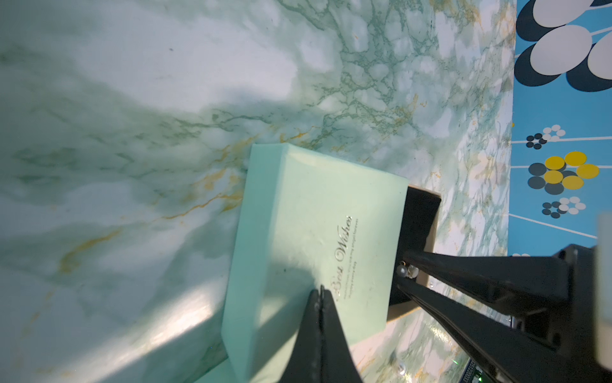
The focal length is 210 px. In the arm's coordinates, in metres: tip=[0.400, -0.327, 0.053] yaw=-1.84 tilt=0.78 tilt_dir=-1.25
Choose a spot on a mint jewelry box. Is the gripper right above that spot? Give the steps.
Mint jewelry box: at (321, 210)
Spot straight below the gripper: (272, 273)
Error right in the picture ≈ 0.006 m
Error up in the picture ≈ 0.039 m
Picture right, in the arm's axes = (cos(yaw), sin(yaw)) = (cos(-1.84), sin(-1.84)) = (-0.266, -0.964)
Picture up, in the arm's axes = (-sin(yaw), cos(yaw)) = (0.964, -0.266)
Move = error right * picture right + error up * picture up = 0.006 * (-0.266, -0.964) + 0.039 * (0.964, -0.266) = (0.036, -0.016) m
Goal = tip + move = (0.400, -0.327) + (0.036, -0.016) = (0.436, -0.343) m
Length of the move = sqrt(0.036^2 + (-0.016)^2) = 0.039 m
Lined up (within 0.02 m)? 0.039 >= 0.02, so no
